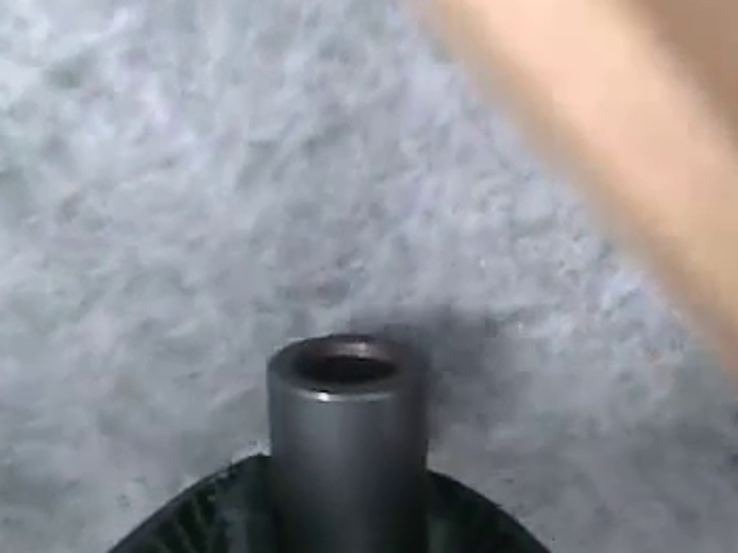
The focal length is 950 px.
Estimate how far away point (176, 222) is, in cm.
11.9
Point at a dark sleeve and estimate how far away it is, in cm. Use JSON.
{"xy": [348, 431], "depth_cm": 10.3}
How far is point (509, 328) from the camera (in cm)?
12.6
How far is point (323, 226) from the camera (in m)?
0.120
